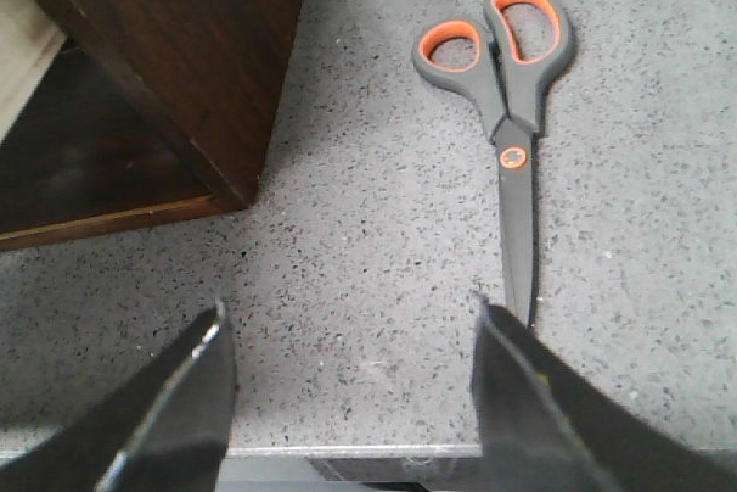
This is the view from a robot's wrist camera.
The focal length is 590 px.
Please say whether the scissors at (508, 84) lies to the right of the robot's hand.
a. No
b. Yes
b. Yes
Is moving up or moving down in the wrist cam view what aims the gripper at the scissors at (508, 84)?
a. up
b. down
a. up
